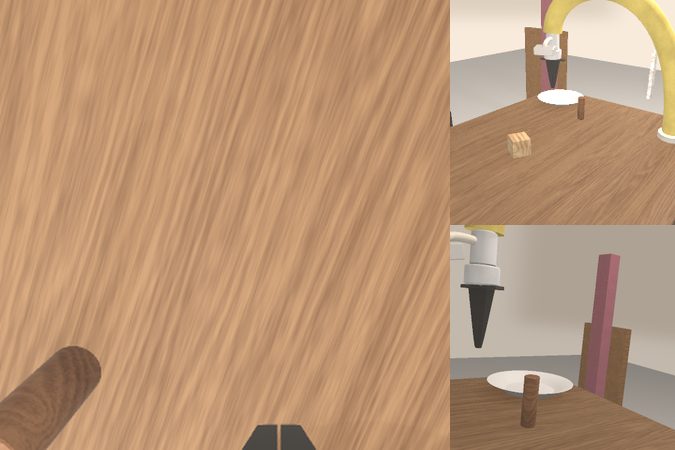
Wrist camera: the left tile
Horizontal alignment with the cylinder at pixel (23, 425) requires moving which way, left or right? -> left
What is the remaining forward travel for the fingers to reach the cylinder at pixel (23, 425) (centimeters)? Roughly is fine. Just the number. -> 5
